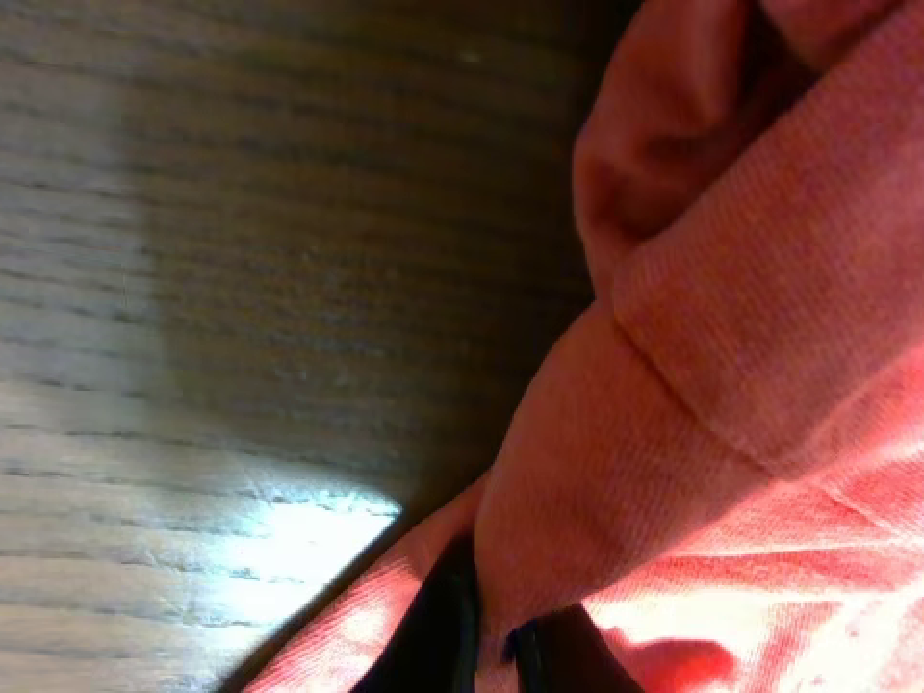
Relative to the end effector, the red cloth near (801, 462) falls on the right.
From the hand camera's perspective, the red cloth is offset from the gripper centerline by 2.2 cm up.
